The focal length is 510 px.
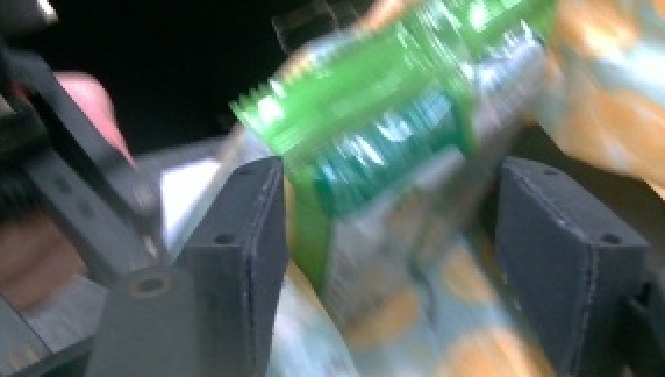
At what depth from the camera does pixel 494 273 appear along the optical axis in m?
0.224

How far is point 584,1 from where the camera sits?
0.171 meters

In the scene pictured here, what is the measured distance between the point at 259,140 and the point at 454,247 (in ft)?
0.443

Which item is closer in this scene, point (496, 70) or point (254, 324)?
point (254, 324)

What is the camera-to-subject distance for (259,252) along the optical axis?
73 mm

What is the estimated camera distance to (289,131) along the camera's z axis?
129 mm

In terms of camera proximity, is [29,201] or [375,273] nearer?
[29,201]

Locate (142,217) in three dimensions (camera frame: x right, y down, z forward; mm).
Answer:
(-54, 8, 145)

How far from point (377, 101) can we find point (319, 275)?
2.08 inches

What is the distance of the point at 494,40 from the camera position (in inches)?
6.01

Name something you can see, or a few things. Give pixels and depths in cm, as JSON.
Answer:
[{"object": "green packet", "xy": [403, 126], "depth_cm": 13.7}]

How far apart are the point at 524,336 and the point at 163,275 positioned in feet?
0.563

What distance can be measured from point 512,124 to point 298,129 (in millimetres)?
89

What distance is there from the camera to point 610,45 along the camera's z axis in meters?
0.169

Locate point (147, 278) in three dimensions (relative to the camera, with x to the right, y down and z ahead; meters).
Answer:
(-0.024, 0.011, 0.066)

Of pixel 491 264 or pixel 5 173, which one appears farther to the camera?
pixel 491 264

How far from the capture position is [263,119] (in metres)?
0.132

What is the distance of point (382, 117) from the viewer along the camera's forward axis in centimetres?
13.5
